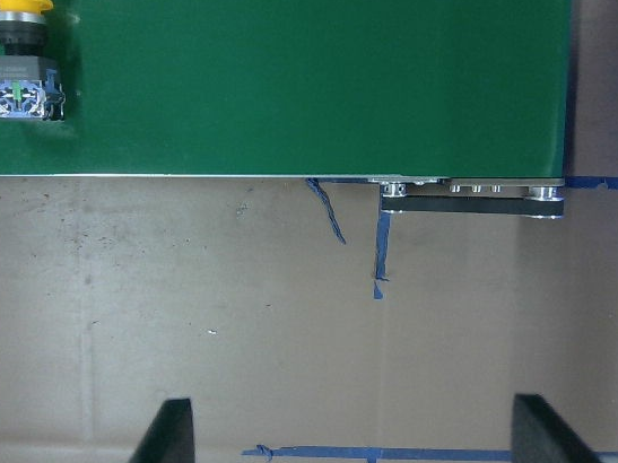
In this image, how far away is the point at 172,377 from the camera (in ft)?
1.495

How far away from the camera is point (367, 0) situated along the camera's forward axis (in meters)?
0.343

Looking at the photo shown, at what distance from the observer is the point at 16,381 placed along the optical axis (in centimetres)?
45.7

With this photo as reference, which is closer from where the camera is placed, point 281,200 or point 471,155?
point 471,155

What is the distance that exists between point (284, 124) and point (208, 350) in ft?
0.692

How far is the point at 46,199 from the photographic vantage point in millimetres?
434

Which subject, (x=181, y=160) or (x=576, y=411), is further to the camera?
(x=576, y=411)

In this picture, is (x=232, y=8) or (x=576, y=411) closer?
(x=232, y=8)

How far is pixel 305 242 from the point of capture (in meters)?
0.438

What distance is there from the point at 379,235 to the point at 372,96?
128 mm

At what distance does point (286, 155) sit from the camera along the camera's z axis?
358 mm

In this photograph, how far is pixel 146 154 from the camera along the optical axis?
1.174ft

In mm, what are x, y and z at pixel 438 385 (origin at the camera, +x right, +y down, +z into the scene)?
(112, 133, 455)

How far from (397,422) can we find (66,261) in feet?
1.030

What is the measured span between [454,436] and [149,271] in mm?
299

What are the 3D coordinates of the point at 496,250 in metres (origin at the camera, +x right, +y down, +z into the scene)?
(0.156, 0.016, 0.438)

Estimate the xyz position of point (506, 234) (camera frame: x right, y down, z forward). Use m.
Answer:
(0.164, 0.002, 0.436)

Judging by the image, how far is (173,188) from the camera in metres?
0.432

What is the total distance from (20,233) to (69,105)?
0.143 metres

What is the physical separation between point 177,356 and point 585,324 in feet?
1.143

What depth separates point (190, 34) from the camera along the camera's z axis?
348 millimetres
